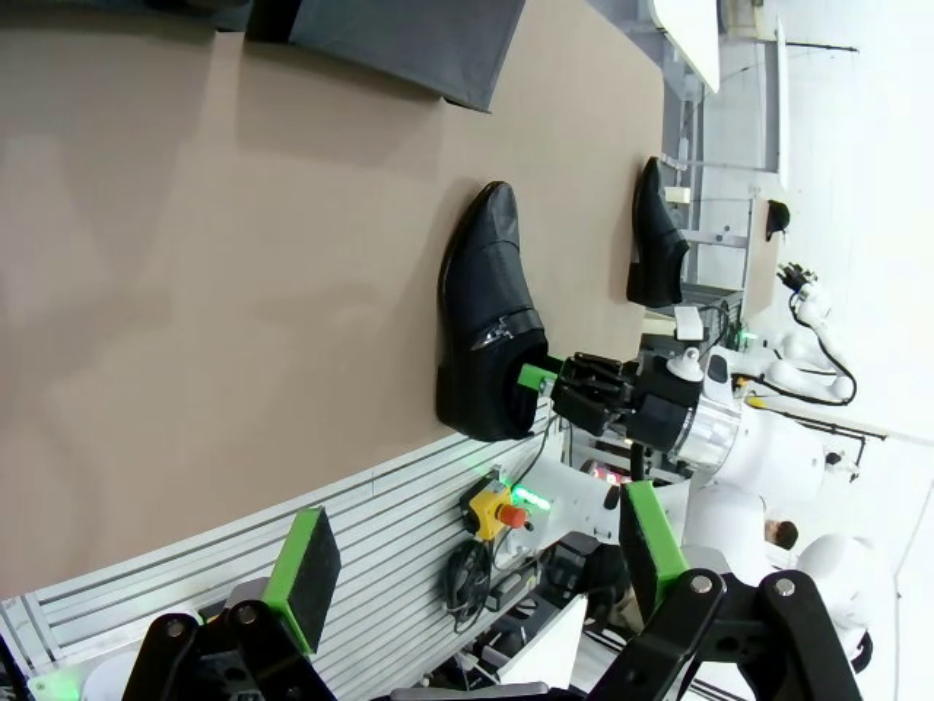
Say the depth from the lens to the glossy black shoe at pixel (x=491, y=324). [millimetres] 511 millimetres
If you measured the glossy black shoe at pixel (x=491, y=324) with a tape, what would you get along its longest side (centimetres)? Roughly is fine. 27 centimetres
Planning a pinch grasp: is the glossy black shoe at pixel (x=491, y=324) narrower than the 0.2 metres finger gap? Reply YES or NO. YES
